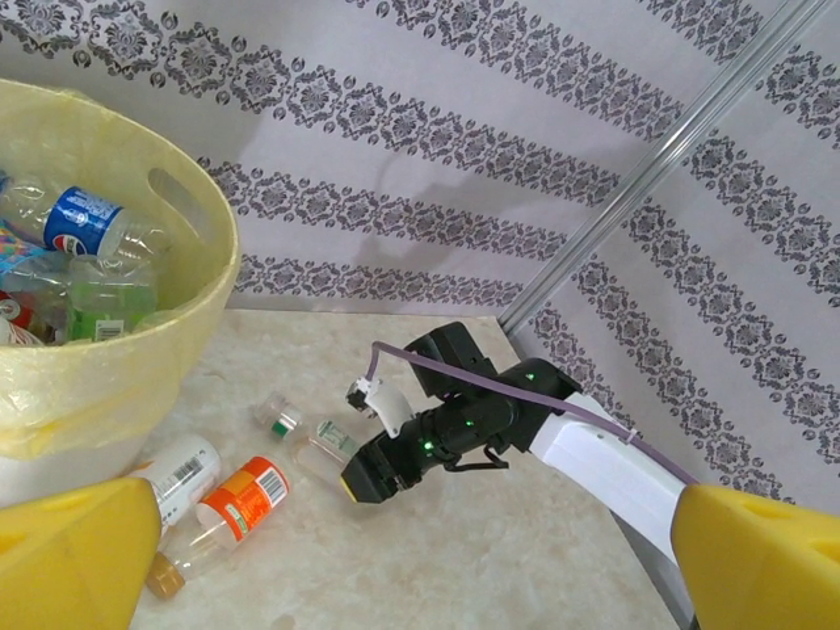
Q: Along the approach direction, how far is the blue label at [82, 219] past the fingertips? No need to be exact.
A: 0.34 m
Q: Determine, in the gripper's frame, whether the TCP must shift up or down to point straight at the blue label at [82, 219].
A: down
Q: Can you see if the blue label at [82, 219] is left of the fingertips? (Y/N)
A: Y
